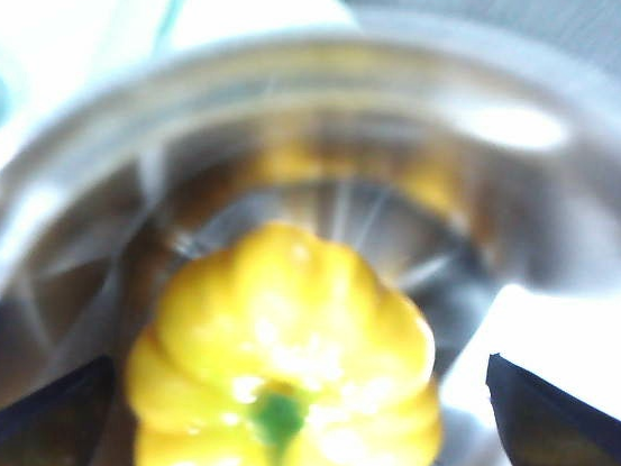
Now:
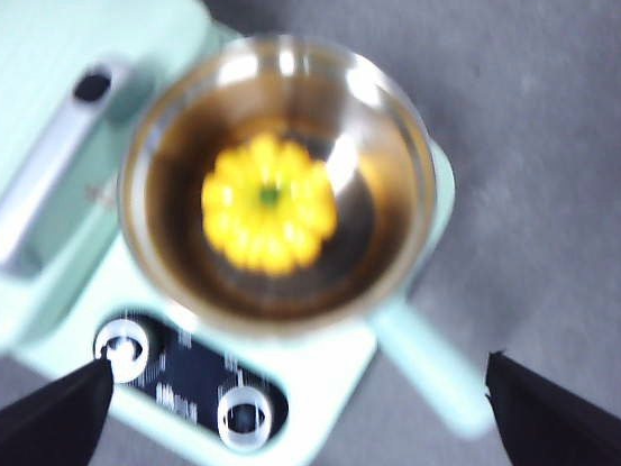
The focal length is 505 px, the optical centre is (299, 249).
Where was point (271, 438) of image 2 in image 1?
out of view
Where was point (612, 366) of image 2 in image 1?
out of view
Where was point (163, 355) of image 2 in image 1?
out of view
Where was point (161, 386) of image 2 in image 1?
out of view
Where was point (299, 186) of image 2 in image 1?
[359, 414]
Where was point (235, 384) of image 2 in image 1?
out of view
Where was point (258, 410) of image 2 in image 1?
out of view
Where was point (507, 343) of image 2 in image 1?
out of view
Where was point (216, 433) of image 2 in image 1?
out of view
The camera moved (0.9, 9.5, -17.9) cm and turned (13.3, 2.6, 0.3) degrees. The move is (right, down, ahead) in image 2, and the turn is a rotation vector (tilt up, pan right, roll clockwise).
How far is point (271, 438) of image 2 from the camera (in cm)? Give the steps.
Match in image 1: out of view, so can't triangulate
Depth by eye: about 31.6 cm
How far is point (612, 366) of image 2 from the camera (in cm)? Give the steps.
Match in image 1: out of view, so can't triangulate
Depth by eye: about 37.2 cm
